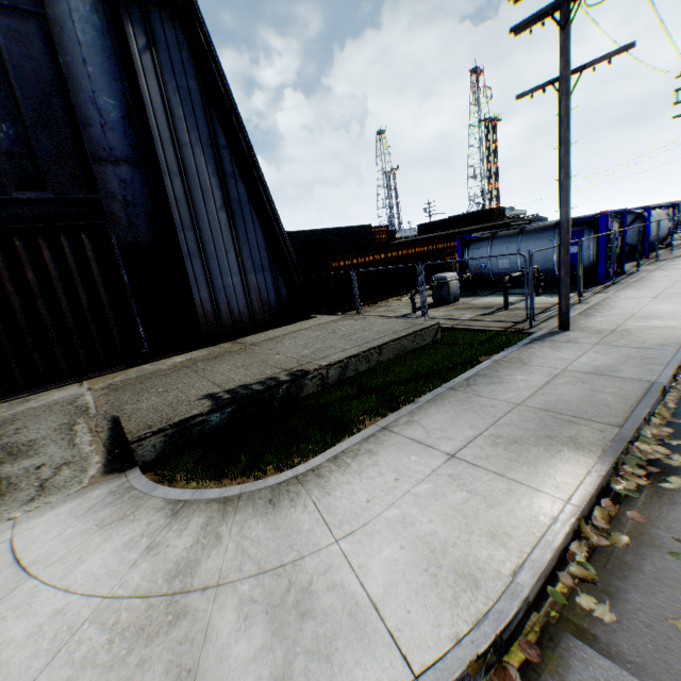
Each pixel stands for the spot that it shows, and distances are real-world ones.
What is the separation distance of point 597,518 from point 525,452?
1.03 meters

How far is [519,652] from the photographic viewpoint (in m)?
2.50

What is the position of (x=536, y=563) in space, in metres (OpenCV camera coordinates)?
(1.69, 1.92, 2.93)

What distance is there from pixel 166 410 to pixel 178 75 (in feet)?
36.0

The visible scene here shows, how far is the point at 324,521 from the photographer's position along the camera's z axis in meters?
3.78

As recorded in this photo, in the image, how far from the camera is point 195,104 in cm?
1133

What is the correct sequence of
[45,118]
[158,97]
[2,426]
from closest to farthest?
[2,426] → [45,118] → [158,97]

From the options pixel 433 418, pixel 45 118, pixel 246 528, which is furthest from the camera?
pixel 45 118

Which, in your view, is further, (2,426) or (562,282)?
(562,282)

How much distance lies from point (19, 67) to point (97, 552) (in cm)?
1175

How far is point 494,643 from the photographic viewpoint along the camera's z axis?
2438 millimetres

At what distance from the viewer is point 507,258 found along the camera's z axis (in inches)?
685

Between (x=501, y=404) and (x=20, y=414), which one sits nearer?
(x=501, y=404)

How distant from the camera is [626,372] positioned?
616 centimetres

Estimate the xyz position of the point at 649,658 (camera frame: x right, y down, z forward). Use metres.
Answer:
(2.13, 2.19, 2.35)

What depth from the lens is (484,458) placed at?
4.43 m

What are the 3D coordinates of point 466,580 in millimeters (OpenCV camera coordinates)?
(1066, 2029, 2879)

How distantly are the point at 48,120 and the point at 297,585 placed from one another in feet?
40.8

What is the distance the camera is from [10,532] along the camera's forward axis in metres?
4.45

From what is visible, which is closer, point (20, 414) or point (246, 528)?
point (246, 528)

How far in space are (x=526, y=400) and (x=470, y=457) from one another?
6.41 ft

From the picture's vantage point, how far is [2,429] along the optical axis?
272 inches

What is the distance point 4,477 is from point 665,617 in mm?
8304
